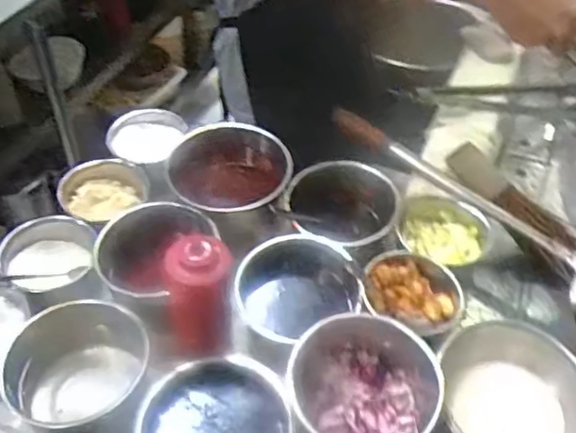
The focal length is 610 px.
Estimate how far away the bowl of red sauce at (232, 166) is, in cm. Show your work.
Opposite edges: (166, 167), (293, 167)
Real span: about 18.3 cm
Span in the image = 293 - 166 = 127 px
Depth = focal length * real span / span in the image = 610 * 18.3 / 127 = 87.9 cm
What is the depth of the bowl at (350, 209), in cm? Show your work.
Opposite edges: (285, 203), (400, 203)
Real span: about 16.1 cm
Span in the image = 400 - 285 = 115 px
Depth = focal length * real span / span in the image = 610 * 16.1 / 115 = 85.4 cm
